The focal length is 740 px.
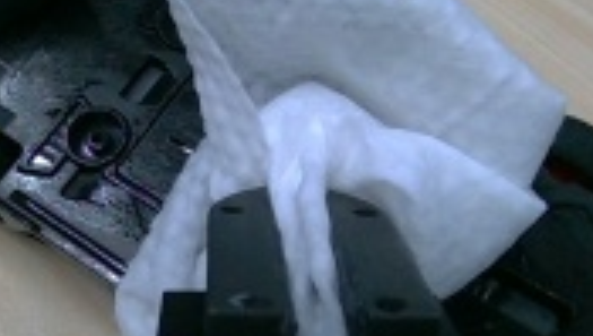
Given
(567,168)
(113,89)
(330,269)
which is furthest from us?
(113,89)

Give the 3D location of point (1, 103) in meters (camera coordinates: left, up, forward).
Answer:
(0.057, 0.012, 0.137)

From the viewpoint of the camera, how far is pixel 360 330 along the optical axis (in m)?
0.073

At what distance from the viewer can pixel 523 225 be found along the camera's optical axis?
10.0 centimetres

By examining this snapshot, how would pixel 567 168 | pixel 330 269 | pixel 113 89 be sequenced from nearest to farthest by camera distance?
pixel 330 269
pixel 567 168
pixel 113 89

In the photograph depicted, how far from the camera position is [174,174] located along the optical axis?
128mm

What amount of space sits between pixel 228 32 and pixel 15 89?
0.179 feet

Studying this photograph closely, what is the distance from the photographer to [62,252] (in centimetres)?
14.5

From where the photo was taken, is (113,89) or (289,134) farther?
(113,89)

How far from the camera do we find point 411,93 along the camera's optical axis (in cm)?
10.9

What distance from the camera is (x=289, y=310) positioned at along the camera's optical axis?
7.5cm

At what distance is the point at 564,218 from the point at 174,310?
0.054 meters

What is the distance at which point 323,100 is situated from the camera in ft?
0.353

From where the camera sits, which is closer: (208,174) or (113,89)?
(208,174)

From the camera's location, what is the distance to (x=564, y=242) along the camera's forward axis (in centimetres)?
10.2

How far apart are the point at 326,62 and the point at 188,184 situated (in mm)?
27

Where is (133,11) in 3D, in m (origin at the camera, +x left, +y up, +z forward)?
(0.032, 0.031, 0.144)

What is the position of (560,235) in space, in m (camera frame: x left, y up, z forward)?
(-0.035, -0.009, 0.102)

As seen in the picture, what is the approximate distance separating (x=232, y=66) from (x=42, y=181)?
48mm

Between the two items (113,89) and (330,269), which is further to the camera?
(113,89)

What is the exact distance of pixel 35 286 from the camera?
140mm

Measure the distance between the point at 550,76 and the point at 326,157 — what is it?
110 mm

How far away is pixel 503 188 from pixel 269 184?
0.101ft
